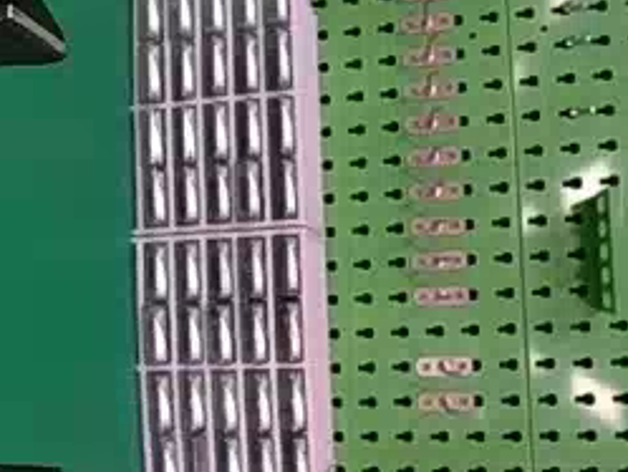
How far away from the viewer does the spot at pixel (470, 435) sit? 75.8 centimeters
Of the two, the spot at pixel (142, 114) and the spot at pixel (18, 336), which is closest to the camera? the spot at pixel (18, 336)
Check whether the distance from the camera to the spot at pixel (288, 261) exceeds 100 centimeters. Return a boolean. false
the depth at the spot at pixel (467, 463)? 74.1 centimeters
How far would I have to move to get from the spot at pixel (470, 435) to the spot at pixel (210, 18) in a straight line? 66.2 centimeters
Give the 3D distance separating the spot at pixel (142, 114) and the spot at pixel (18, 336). 32.1 centimeters
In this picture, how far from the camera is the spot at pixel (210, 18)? 70.0 centimeters
